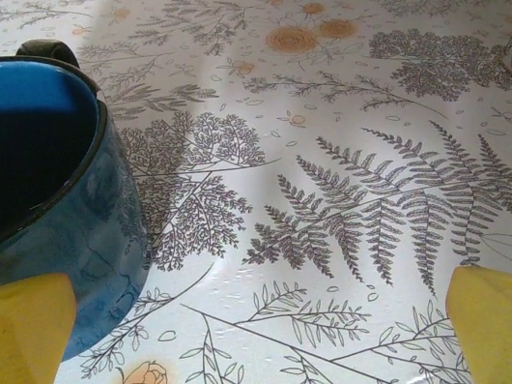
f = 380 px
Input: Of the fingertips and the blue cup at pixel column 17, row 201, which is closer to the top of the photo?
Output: the blue cup at pixel column 17, row 201
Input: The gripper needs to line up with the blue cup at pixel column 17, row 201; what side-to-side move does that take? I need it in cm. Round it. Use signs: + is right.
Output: -10
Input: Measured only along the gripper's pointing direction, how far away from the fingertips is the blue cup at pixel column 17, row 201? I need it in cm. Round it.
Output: 6
